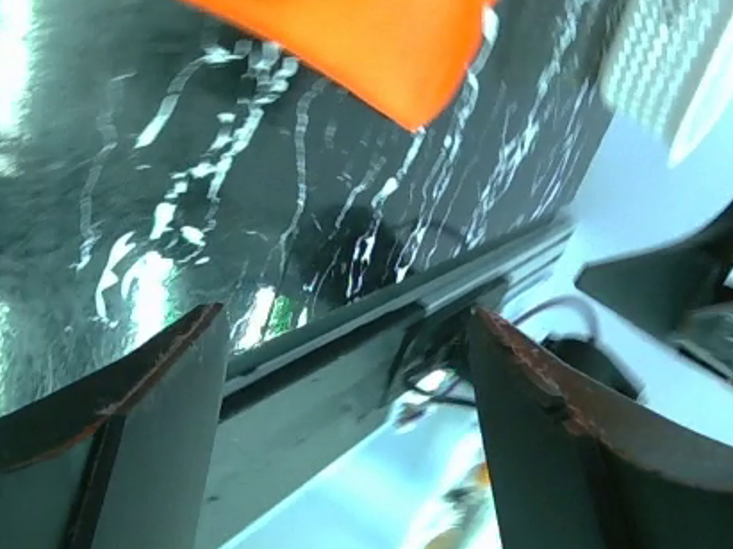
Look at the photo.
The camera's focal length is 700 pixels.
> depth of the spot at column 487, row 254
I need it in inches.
Estimated at 23.9 inches.
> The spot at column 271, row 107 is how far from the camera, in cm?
Estimated at 25.9 centimetres.
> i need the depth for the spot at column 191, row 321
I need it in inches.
Its depth is about 5.0 inches.
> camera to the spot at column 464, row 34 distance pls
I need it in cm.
Its depth is about 30.9 centimetres.
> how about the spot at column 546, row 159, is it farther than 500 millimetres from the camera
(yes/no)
yes
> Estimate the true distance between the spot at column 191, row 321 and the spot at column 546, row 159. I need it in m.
The distance is about 0.527 metres.
